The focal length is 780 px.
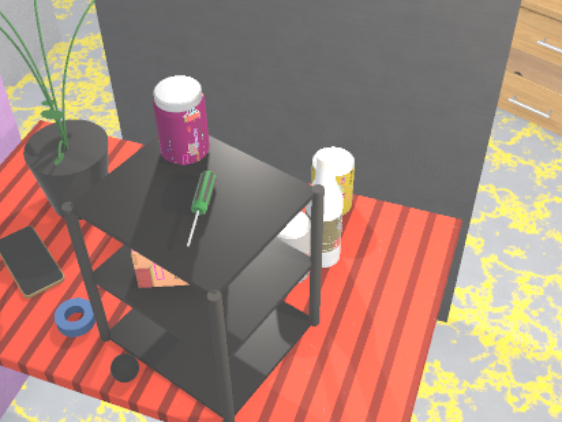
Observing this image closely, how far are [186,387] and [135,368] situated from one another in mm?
80

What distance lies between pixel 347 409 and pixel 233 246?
1.110ft

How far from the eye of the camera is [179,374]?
3.846ft

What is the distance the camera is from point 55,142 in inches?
53.29

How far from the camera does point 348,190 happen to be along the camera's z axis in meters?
1.37

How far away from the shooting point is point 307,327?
1.23 meters

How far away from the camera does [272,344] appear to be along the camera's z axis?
3.963 ft

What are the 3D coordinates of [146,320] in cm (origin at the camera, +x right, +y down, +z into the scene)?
(-21.5, 17.4, 124.2)

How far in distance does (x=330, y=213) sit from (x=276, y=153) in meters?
0.65

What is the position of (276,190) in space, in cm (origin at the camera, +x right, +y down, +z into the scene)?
(-0.6, -2.7, 103.0)

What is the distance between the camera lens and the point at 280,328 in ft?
4.03

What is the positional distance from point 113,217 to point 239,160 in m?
0.19

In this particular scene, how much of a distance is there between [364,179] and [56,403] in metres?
0.94

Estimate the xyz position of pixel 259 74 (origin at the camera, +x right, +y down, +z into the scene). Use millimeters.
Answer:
(-46, -301, 1704)

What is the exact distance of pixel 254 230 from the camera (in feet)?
3.22

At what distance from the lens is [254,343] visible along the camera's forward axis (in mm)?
1210

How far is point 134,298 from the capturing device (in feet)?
3.58

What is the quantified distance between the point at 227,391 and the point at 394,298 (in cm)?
35.8
